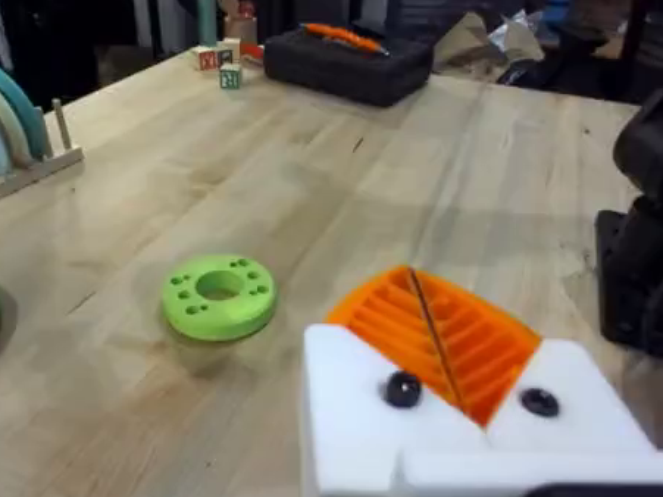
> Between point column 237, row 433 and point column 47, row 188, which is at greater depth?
point column 47, row 188
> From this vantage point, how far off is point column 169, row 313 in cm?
38
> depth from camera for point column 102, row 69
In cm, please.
246
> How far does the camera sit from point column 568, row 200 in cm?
60
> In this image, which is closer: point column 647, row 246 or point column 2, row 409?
point column 2, row 409
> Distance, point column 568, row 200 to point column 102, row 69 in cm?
242
